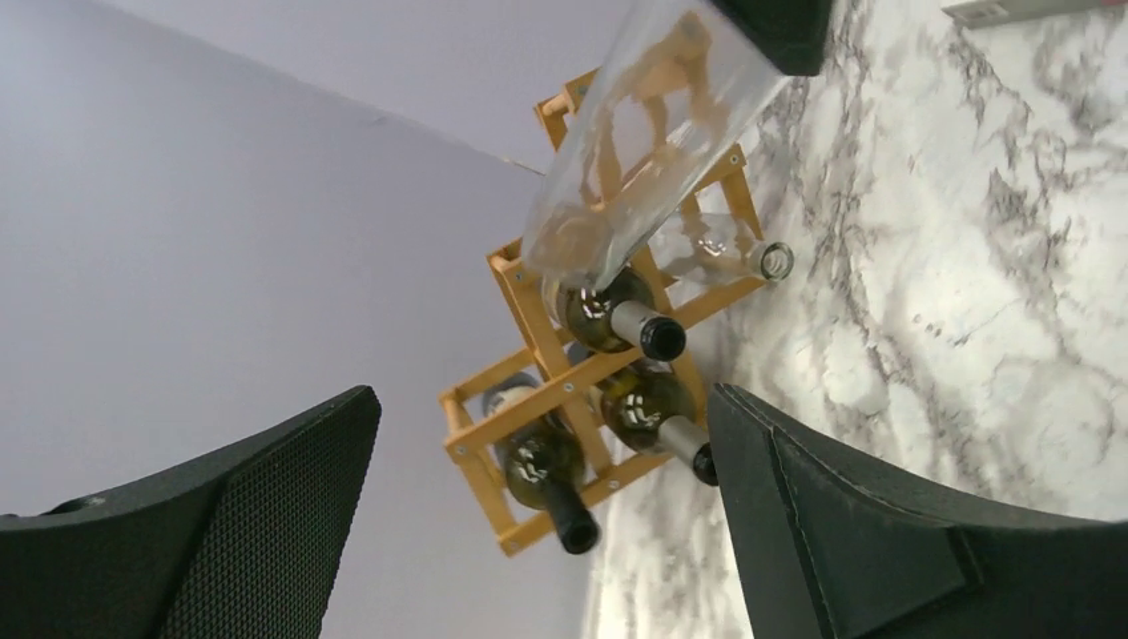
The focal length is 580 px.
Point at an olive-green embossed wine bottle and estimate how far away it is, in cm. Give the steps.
Location: (644, 402)
Endpoints: (637, 452), (693, 401)
Span in the image = √((693 - 637)² + (452 - 401)²) = 76 px
Physical span ≈ 6.4 cm
Distance from the camera = focal length · physical span / span in the image = 580 · 6.4 / 76 = 48.8 cm
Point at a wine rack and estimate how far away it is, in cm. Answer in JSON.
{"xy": [562, 393], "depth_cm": 48.8}
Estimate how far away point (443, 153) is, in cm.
85.0
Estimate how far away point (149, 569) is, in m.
0.07
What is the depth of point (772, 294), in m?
0.53
